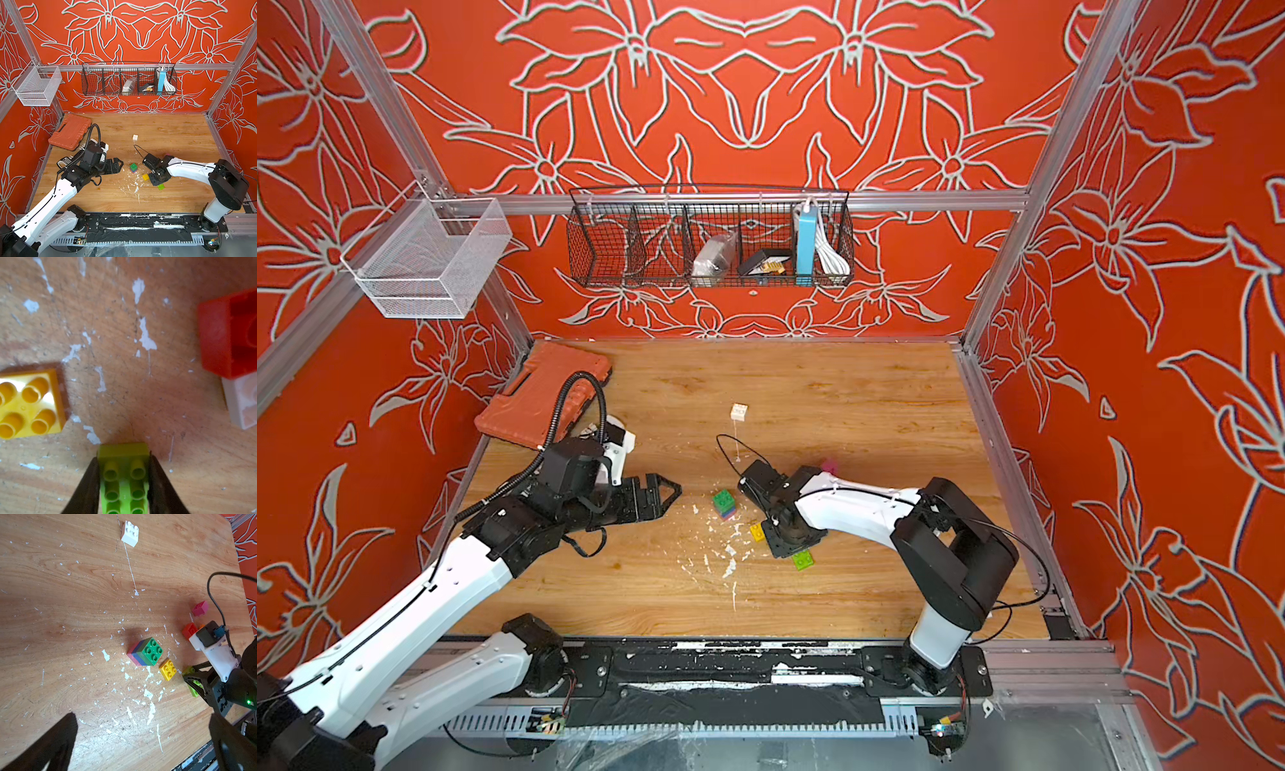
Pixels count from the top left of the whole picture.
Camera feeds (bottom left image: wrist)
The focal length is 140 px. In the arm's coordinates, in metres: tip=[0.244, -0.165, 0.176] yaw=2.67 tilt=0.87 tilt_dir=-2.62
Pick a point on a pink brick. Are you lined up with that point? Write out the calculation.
Pink brick: pixel (200, 608)
Going straight down, the gripper lands at: (87, 693)
Gap right in the image ≈ 0.261 m
Gap up in the image ≈ 0.182 m
Image right, in the arm's axes = (cos(yaw), sin(yaw)) = (cos(2.67), sin(2.67)) = (-0.891, 0.454)
Image up, in the arm's axes = (-sin(yaw), cos(yaw)) = (-0.454, -0.891)
Move = gap right × image right + gap up × image up = 0.261 × (-0.891, 0.454) + 0.182 × (-0.454, -0.891) = (-0.315, -0.044) m
Target = tip + move = (0.244, -0.165) + (-0.315, -0.044) = (-0.071, -0.209) m
Length of the move = √((-0.315)² + (-0.044)²) = 0.318 m
Lined up (within 0.02 m)? 0.318 ≥ 0.02, so no
